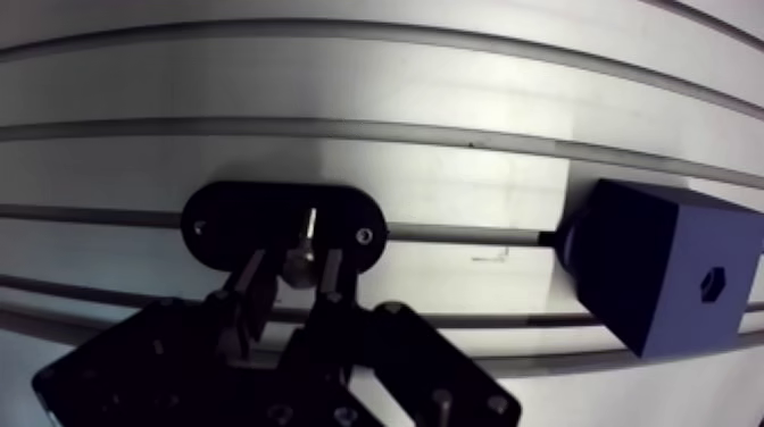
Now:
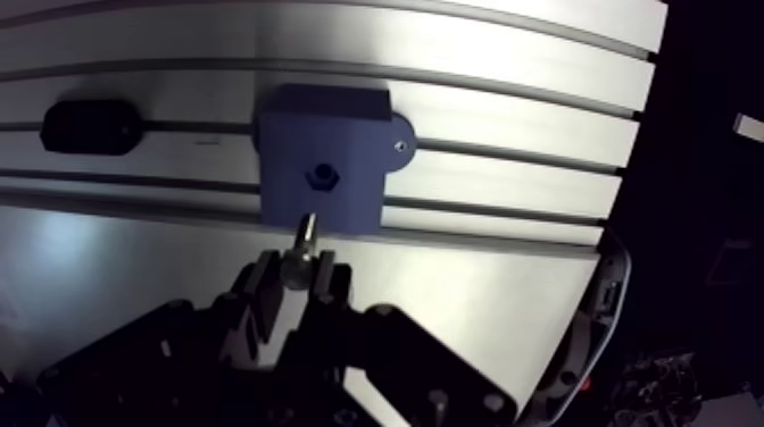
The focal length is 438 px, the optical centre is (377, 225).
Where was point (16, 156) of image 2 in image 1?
[103, 267]
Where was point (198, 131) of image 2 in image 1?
[477, 242]
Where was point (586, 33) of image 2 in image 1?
out of view
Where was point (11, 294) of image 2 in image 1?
out of view
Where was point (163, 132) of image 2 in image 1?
[420, 243]
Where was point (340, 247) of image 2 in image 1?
[624, 377]
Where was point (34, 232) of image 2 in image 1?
hidden
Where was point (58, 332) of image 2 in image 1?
out of view
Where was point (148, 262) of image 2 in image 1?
out of view
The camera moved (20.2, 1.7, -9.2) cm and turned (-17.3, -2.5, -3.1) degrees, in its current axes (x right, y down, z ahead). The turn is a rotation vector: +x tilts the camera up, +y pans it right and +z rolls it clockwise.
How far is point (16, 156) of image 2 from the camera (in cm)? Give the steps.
Match in image 1: (103, 267)
Lens distortion: too large to triangulate
Estimated depth ≈ 31.3 cm
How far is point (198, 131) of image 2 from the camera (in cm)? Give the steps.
Match in image 1: (477, 242)
Lens distortion: too large to triangulate
Estimated depth ≈ 31.0 cm
